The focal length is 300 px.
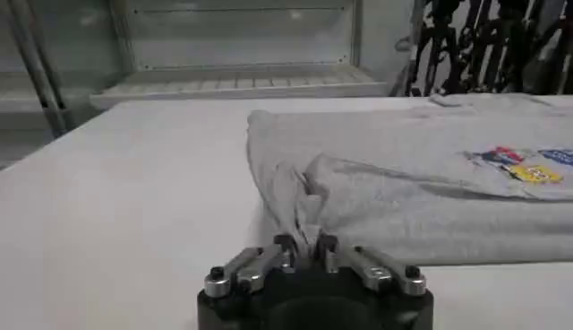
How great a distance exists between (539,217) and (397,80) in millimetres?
741

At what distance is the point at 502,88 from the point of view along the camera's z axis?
1272mm

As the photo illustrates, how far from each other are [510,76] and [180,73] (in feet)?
4.436

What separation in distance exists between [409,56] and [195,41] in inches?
31.63

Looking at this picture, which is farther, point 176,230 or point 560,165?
point 560,165

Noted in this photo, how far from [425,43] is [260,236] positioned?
1.121m

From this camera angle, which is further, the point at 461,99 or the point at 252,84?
the point at 252,84

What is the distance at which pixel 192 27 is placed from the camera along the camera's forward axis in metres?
1.134

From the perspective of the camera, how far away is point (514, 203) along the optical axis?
0.261m

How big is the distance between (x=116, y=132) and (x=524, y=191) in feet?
1.674

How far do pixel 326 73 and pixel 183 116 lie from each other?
2.457 ft

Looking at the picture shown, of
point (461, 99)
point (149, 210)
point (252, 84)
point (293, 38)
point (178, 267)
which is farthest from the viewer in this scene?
point (293, 38)

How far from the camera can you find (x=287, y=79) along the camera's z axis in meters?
1.028

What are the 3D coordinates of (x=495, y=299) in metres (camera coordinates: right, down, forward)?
(0.129, 0.081, 0.182)

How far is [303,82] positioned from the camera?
1007 millimetres

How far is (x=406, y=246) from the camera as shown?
22.1 centimetres

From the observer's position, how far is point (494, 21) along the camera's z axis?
3.567ft

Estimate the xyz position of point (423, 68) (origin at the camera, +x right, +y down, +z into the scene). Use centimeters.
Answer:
(51.2, -37.5, 110.2)

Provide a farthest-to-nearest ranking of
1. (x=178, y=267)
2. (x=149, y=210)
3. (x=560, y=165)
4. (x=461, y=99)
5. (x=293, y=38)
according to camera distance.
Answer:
(x=293, y=38), (x=461, y=99), (x=560, y=165), (x=149, y=210), (x=178, y=267)

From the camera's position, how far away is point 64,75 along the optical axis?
30.69 inches

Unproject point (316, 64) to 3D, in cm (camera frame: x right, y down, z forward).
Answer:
(12.0, -43.2, 122.0)

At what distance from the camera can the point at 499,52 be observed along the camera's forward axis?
1.107 meters

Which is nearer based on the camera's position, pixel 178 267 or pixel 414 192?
pixel 178 267
